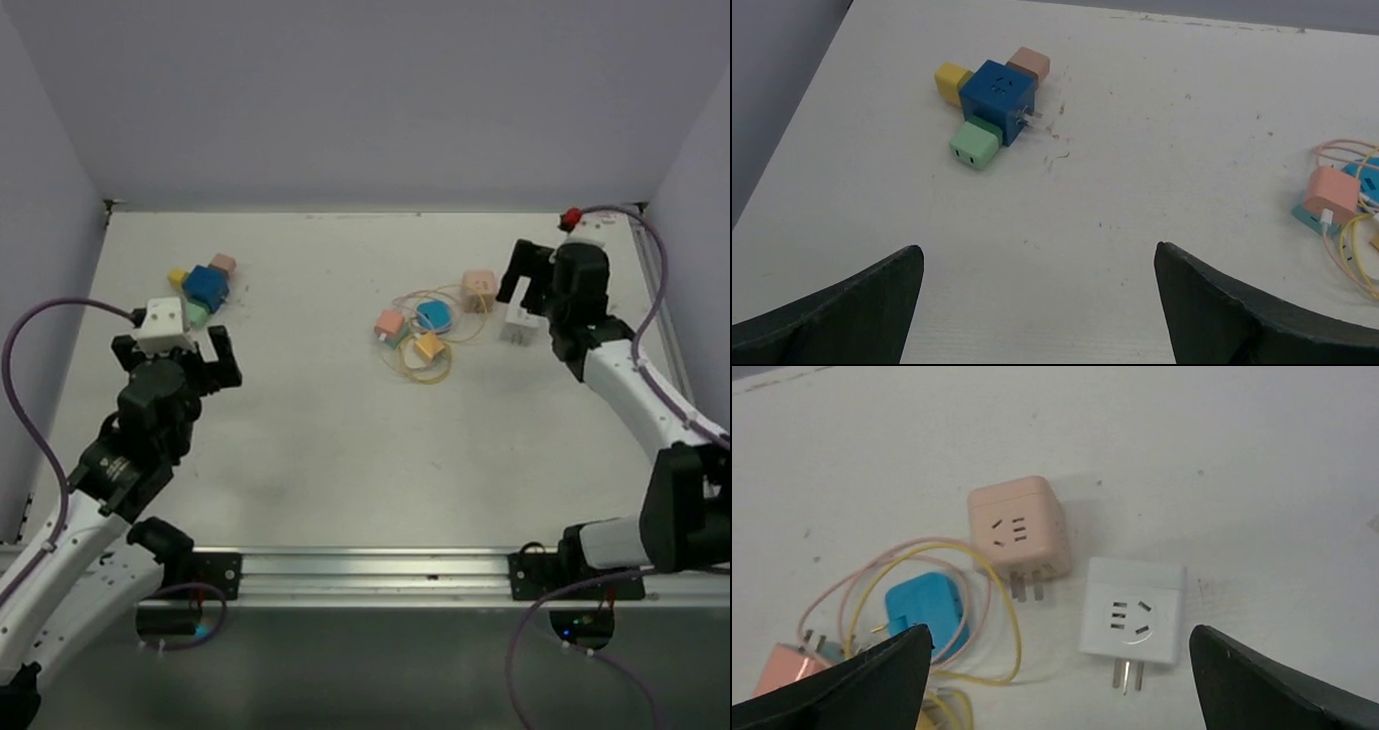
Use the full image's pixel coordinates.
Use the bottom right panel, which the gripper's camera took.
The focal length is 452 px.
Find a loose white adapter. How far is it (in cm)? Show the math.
Location: (1133, 610)
Edge pixels: (1082, 621), (1181, 631)
Apparent size = sqrt((1181 - 1082)**2 + (631 - 621)**2) = 100 px
True size ~ 5.7 cm
Depth = focal length * true size / apparent size = 452 * 5.7 / 100 = 25.8 cm
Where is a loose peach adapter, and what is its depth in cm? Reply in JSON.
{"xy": [1018, 529], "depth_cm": 28.9}
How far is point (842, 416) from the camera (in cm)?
41.0
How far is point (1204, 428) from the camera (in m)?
0.34
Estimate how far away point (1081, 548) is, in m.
0.34
